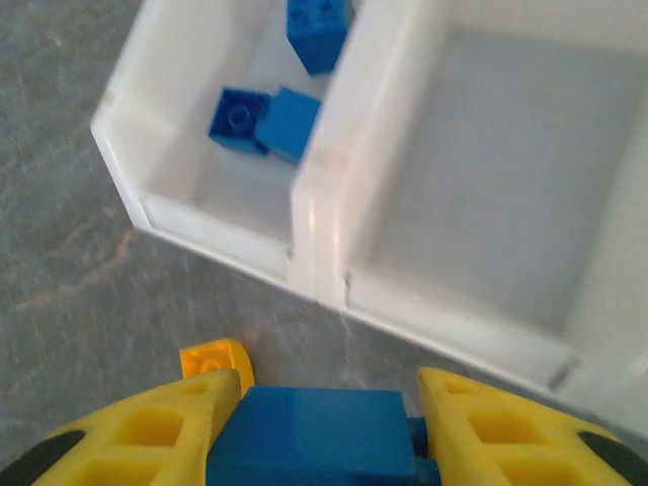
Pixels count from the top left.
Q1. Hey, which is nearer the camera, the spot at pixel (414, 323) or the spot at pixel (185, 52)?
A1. The spot at pixel (414, 323)

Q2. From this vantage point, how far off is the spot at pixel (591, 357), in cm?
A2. 13.7 cm

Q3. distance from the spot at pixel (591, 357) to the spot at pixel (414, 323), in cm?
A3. 6.4 cm

